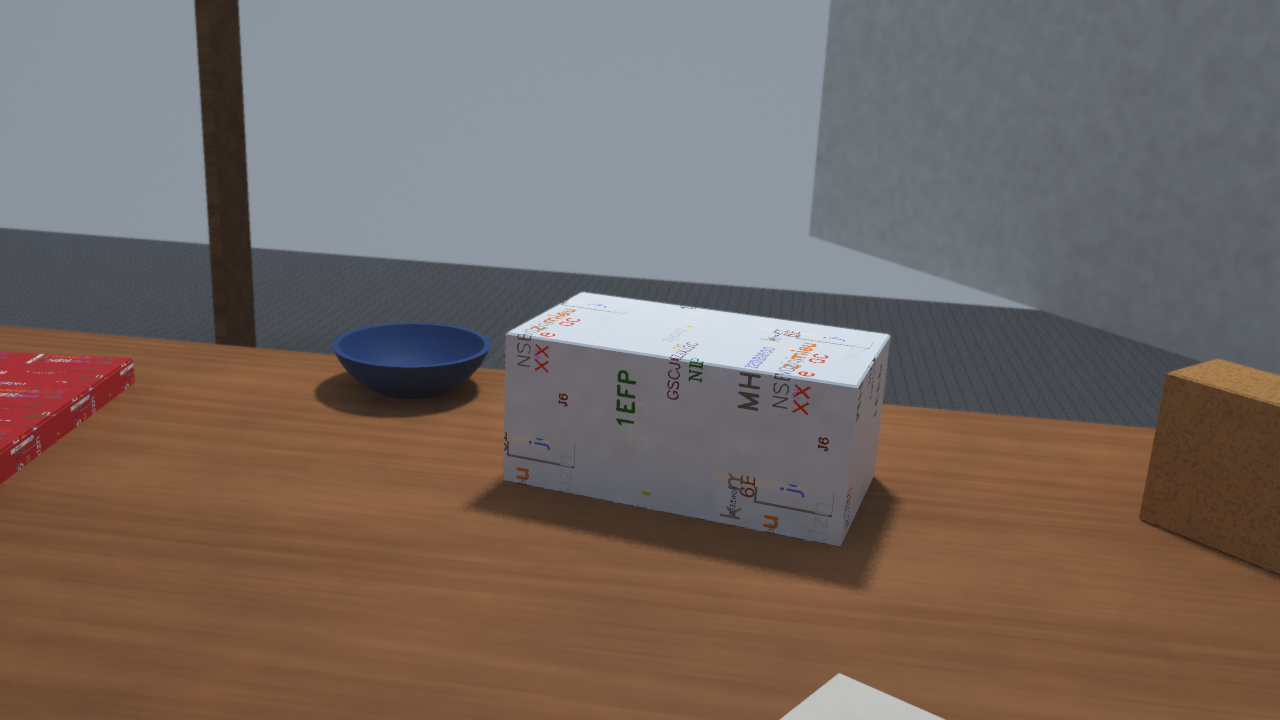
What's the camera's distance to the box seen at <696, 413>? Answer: 0.441 m
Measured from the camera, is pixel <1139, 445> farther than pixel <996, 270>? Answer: No
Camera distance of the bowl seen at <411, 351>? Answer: 0.609 m
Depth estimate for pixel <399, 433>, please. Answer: 0.525 m
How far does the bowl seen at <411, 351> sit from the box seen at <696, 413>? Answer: 0.219 m
